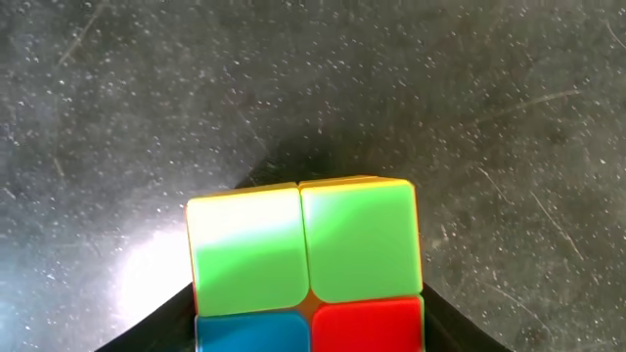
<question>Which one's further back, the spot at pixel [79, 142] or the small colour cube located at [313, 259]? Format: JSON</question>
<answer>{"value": "spot at pixel [79, 142]"}</answer>
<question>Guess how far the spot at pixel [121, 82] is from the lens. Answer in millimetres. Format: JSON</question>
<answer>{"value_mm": 116}</answer>
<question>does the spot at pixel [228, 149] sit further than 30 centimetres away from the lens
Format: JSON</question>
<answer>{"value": false}</answer>
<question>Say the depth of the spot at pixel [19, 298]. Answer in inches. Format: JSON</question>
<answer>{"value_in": 4.5}</answer>
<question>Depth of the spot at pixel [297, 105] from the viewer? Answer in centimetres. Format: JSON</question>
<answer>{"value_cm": 12.1}</answer>
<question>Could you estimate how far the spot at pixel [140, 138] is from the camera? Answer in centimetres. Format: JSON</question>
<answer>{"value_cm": 11.7}</answer>
